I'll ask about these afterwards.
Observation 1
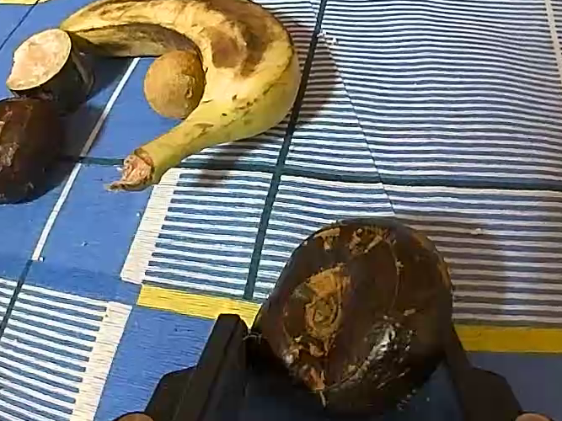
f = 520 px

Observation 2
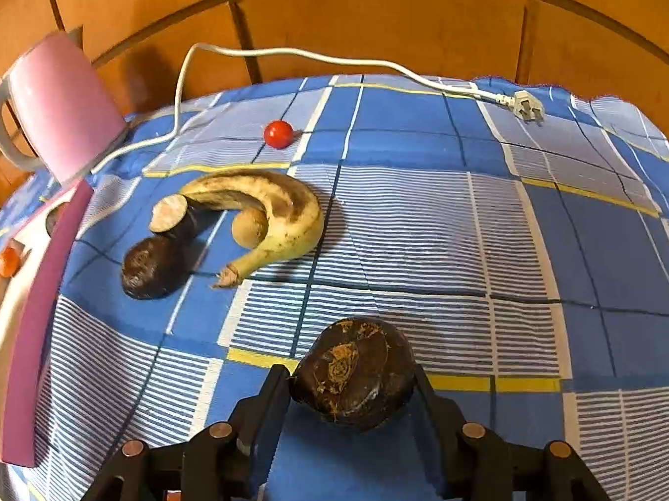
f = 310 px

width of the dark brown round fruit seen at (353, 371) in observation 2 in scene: 4.0 centimeters
